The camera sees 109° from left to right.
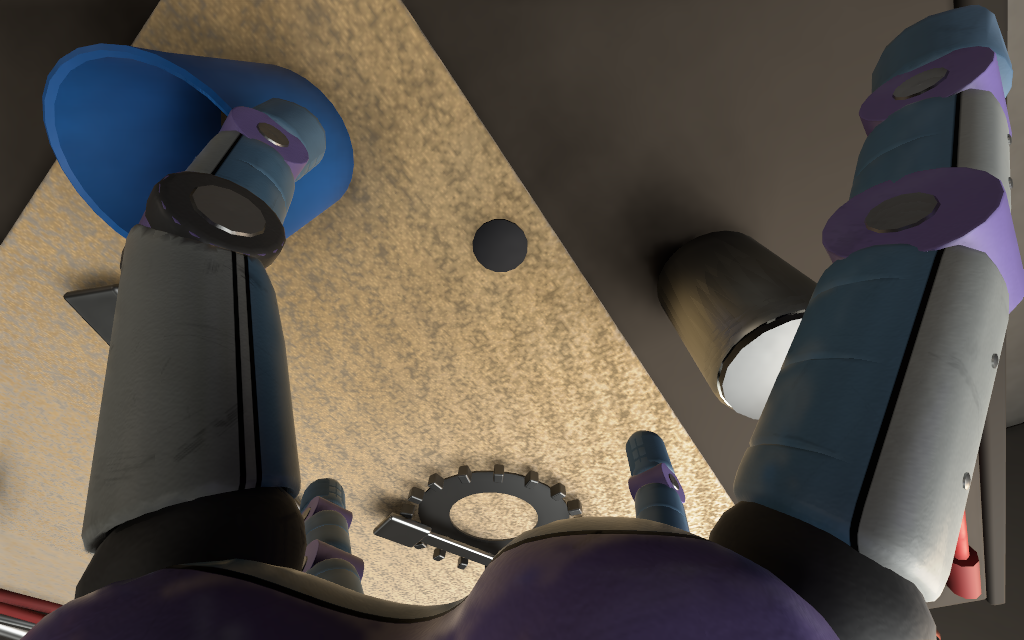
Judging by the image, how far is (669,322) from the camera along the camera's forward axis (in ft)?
0.91

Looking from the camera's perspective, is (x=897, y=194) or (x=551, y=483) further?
(x=551, y=483)

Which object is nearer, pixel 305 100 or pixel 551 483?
pixel 305 100

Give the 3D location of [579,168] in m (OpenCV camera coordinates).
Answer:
(0.040, -0.090, 0.220)

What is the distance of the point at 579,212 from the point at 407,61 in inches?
4.88

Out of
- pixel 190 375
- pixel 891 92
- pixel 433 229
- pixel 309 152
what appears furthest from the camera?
pixel 433 229

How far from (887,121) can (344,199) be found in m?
0.24

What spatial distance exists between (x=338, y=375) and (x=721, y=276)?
287mm

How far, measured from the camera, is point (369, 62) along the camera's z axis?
18.8cm

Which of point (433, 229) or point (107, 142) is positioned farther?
point (433, 229)

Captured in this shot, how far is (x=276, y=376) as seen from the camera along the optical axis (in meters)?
0.06

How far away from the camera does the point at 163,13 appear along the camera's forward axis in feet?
0.59

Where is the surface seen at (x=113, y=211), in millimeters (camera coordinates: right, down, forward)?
(-165, -45, 153)

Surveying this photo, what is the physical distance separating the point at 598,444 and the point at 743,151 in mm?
255

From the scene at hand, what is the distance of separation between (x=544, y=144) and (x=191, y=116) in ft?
0.60

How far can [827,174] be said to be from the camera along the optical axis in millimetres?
217

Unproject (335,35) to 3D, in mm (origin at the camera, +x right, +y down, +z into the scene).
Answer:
(-87, -140, 182)

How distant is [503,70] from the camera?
0.19 m

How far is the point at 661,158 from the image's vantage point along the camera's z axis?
215 mm

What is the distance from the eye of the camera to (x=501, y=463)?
1.191ft

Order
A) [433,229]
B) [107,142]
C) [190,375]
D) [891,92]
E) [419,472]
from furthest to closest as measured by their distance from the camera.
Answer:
[419,472] → [433,229] → [107,142] → [891,92] → [190,375]

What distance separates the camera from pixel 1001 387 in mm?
295

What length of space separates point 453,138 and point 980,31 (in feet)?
0.62
